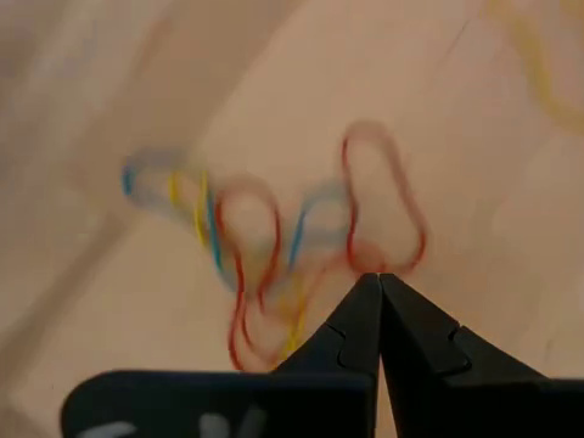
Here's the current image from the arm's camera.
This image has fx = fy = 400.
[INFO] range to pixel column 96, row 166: 0.209 m
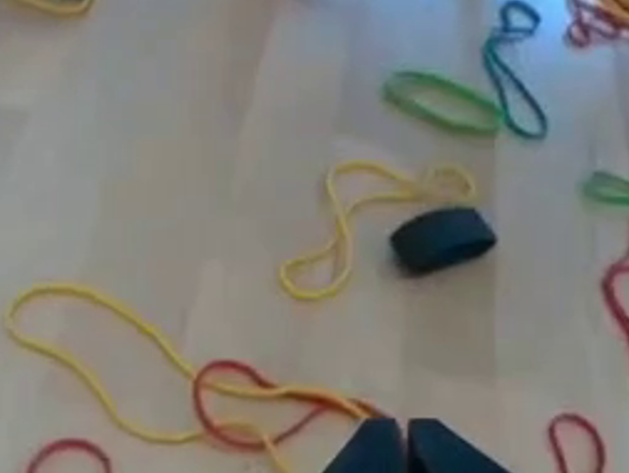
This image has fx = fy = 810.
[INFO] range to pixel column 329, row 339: 0.347 m
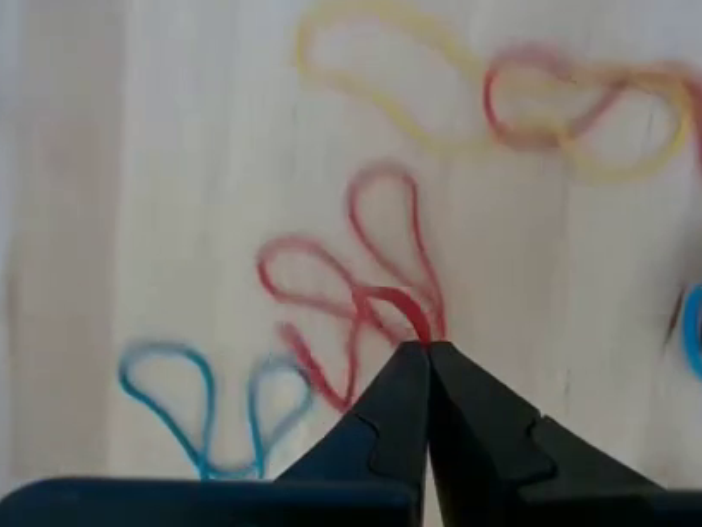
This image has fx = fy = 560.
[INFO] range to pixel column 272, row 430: 0.246 m
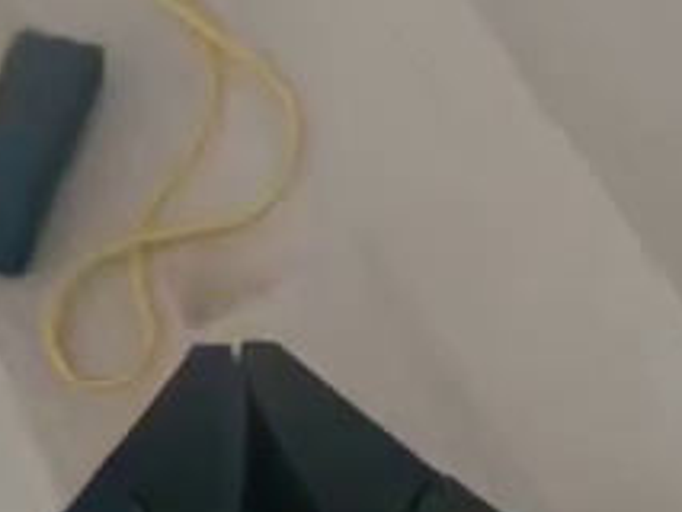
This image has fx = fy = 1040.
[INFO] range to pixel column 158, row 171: 0.253 m
